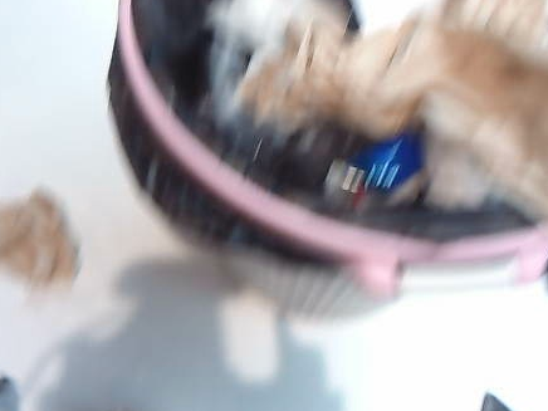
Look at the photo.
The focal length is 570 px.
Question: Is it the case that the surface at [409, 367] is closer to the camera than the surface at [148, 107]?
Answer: no

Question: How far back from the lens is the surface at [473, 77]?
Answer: Looks like 23.6 centimetres.

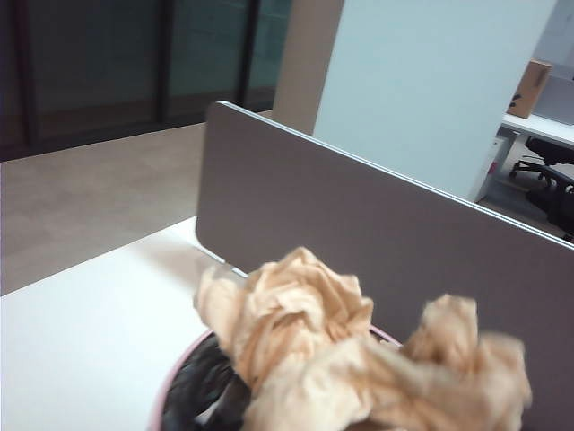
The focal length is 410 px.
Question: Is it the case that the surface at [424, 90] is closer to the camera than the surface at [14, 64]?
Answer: yes

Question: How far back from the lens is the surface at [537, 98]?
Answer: Looks like 329.4 centimetres.

